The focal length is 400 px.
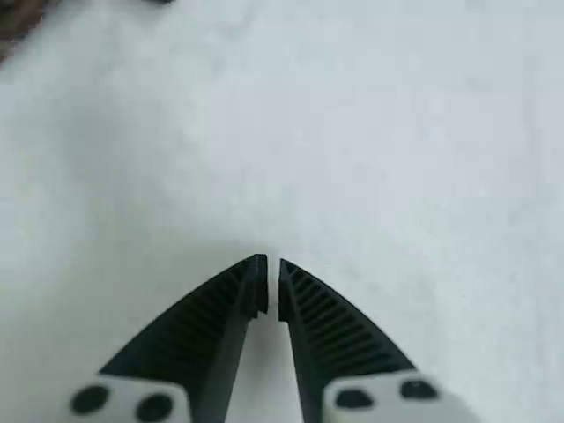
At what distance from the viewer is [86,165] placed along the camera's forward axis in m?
0.158

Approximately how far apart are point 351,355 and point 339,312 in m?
0.017

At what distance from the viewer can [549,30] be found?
16.1cm

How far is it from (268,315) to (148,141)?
8.3 centimetres

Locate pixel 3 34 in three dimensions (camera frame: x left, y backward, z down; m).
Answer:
(0.114, -0.156, -0.070)

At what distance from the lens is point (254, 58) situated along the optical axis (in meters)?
0.162

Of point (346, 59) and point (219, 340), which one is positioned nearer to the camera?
point (219, 340)

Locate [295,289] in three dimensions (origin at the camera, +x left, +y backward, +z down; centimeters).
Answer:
(-0.1, -11.7, 2.3)

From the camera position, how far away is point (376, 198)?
0.155 meters

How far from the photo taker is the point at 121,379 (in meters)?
0.077

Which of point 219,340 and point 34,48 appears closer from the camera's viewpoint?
point 219,340

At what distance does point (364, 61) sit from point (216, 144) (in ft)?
0.224

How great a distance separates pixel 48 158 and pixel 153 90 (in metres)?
0.050

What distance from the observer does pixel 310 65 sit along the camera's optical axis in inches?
6.34

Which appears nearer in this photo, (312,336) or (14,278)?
(312,336)

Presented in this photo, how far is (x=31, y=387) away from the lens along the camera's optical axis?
0.151 meters

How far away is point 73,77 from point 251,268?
0.363 feet

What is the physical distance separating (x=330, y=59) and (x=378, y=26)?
0.024m

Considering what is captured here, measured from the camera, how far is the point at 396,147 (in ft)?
0.515

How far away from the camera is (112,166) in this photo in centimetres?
15.8

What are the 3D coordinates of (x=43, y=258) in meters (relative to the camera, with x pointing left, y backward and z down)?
(0.096, -0.155, 0.018)
